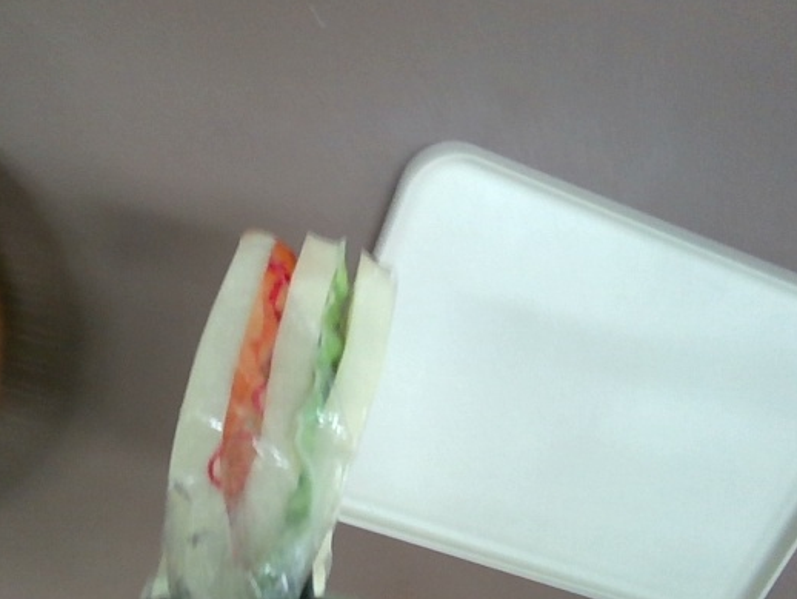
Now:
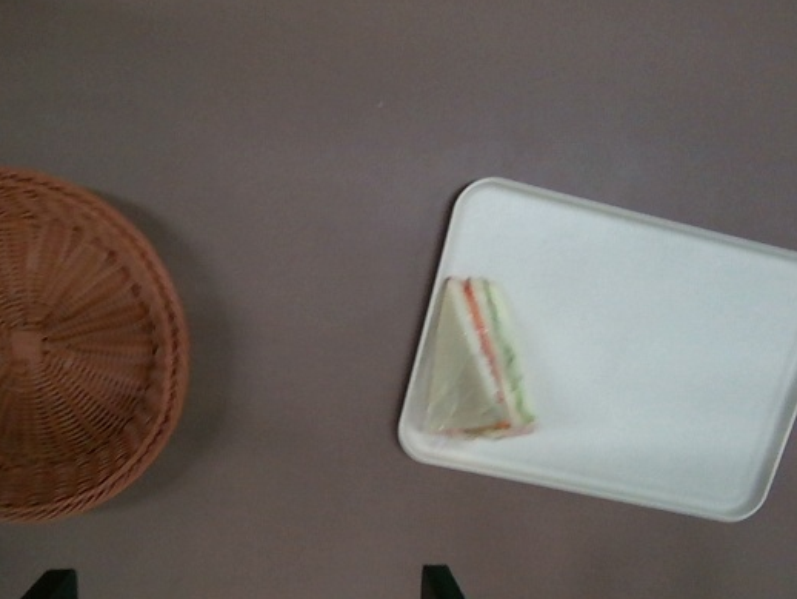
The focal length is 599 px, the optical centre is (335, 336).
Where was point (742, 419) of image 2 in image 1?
[747, 508]
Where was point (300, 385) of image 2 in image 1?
[170, 395]
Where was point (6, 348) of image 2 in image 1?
out of view
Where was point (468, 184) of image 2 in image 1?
[428, 146]
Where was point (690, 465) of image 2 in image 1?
[668, 556]
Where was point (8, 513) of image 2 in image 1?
out of view
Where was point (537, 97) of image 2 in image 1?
[547, 34]
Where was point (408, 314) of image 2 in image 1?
hidden
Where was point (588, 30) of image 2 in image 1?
out of view
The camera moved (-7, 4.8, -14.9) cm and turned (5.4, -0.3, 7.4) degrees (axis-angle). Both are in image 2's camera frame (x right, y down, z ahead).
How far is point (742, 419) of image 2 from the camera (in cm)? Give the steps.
Match in image 1: (747, 508)
Lens distortion: small
With the camera's turn undone = (747, 508) rotated by (-5.4, 0.3, -7.4) degrees = (786, 514)
Shift in y = 514 - 419 = 95 px
Pixels from centre = 514 - 336 = 178 px
Depth = (focal length * move down - pixels from centre * move ahead) / shift = (599 * 4.8 - 178 * (-14.9)) / 95 = (2875.2 - (-2652.2)) / 95 = 5527.4 / 95 = 58.2 cm
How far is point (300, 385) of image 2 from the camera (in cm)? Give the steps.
Match in image 1: (170, 395)
Lens distortion: small
With the camera's turn undone = (170, 395) rotated by (-5.4, 0.3, -7.4) degrees = (184, 473)
Shift in x = 184 - 300 = -116 px
Pixels from centre = 184 - 335 = -151 px
Depth = (focal length * move right - pixels from centre * move ahead) / shift = (599 * (-7) - (-151) * (-14.9)) / (-116) = (-4193 - 2249.9) / (-116) = -6442.9 / (-116) = 55.5 cm
